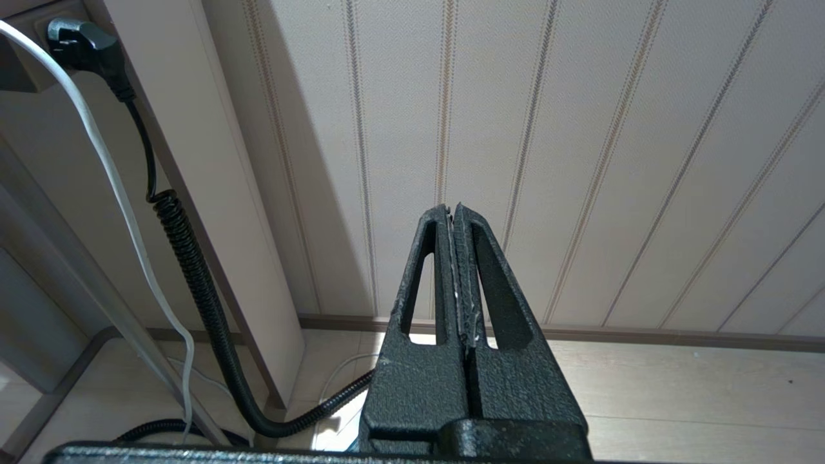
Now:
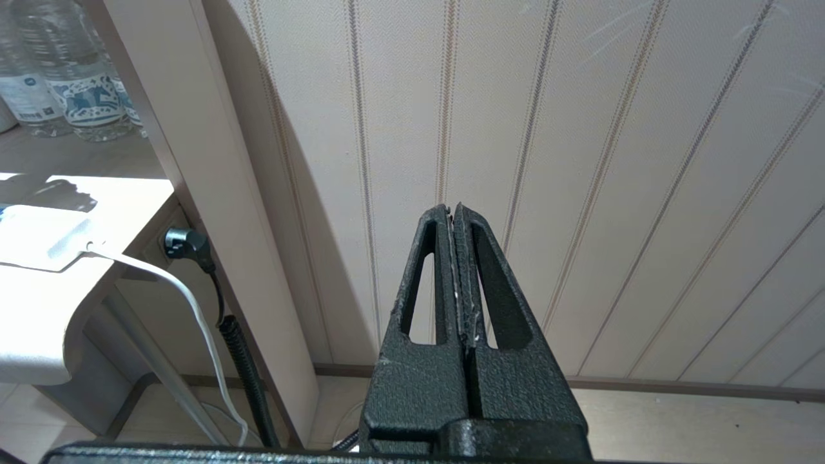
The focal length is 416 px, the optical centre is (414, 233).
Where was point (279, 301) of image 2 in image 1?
[249, 215]
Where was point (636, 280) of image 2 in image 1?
[681, 190]
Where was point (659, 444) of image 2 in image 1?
[700, 401]
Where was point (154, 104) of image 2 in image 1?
out of view
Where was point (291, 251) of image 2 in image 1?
[264, 155]
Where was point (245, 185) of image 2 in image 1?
[196, 38]
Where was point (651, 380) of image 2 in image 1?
[688, 331]
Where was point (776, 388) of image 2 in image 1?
out of view
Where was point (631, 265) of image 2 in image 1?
[677, 168]
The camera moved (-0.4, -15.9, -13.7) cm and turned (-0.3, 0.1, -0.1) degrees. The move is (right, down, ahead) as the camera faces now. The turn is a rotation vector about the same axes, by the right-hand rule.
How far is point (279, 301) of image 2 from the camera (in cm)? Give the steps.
Match in image 1: (249, 215)
Lens distortion: small
Corrected for the turn = (249, 215) rotated by (0.3, -0.1, 0.1) degrees = (248, 213)
Parallax in y = 213 - 301 = -88 px
Pixels from centre = 213 - 233 = -20 px
Depth = (focal length * move down - pixels from centre * move ahead) / parallax = (416 * (-15.9) - (-20) * (-13.7)) / (-88) = (-6614.4 - 274) / (-88) = -6888.4 / (-88) = 78.3 cm
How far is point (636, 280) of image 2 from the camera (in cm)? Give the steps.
Match in image 1: (681, 190)
Lens distortion: small
Corrected for the turn = (681, 190) rotated by (0.3, -0.1, 0.1) degrees = (680, 188)
Parallax in y = 188 - 280 = -92 px
Pixels from centre = 188 - 233 = -45 px
Depth = (focal length * move down - pixels from centre * move ahead) / parallax = (416 * (-15.9) - (-45) * (-13.7)) / (-92) = (-6614.4 - 616.5) / (-92) = -7230.9 / (-92) = 78.6 cm
